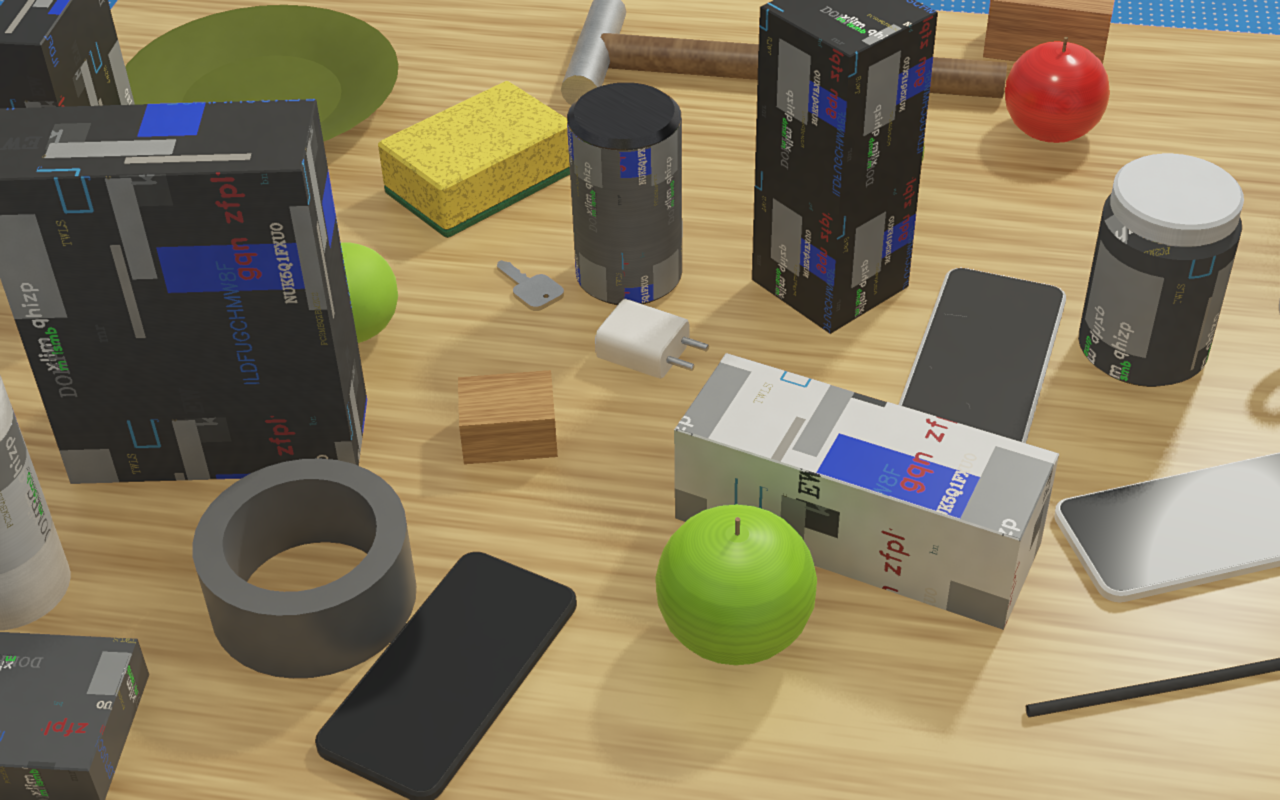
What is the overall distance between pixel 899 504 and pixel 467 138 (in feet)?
1.400

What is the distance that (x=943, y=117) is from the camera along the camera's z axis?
1215 mm

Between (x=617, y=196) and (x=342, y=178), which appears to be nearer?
(x=617, y=196)

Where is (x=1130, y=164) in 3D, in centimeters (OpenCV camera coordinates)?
(27.0, -13.0, 97.1)

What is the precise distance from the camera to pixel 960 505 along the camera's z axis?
85.3 centimetres

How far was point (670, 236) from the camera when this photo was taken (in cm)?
104.7

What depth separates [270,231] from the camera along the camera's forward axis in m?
0.856

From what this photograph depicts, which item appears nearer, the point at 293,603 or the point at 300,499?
the point at 293,603

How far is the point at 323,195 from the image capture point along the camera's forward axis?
2.916 feet

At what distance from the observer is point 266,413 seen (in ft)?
3.075

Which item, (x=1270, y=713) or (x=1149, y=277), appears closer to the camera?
(x=1270, y=713)

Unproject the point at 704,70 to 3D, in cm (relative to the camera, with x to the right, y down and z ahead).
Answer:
(4.5, -23.2, 124.5)

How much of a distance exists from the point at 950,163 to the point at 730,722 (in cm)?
48.3

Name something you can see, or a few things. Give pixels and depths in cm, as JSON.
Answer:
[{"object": "box", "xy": [839, 151], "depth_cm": 96.2}, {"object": "can", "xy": [626, 192], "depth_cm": 101.0}]

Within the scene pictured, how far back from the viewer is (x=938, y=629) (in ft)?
2.899

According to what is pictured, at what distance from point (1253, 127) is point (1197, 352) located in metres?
0.279

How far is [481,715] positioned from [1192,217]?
0.453 meters

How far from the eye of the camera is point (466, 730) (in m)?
0.834
